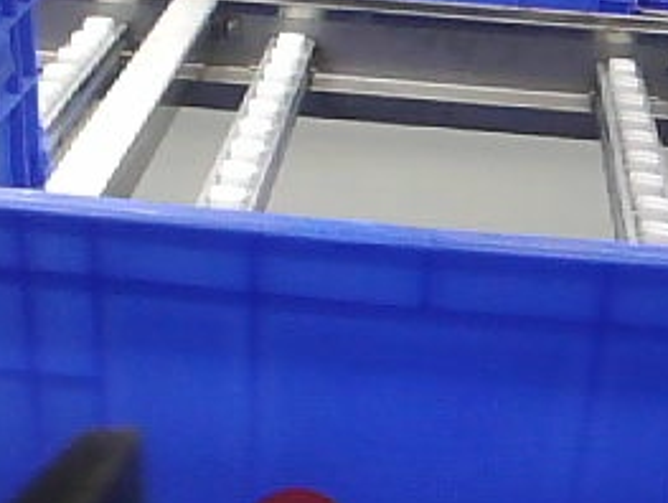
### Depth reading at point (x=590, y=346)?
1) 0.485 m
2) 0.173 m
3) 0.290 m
1

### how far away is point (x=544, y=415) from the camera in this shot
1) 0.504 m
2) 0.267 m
1

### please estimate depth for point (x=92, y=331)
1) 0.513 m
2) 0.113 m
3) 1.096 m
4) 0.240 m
1

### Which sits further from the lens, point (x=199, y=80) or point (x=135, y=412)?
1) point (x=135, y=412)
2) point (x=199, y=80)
2

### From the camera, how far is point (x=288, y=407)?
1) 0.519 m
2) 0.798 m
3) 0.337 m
1

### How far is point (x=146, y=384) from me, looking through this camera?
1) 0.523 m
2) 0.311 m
1

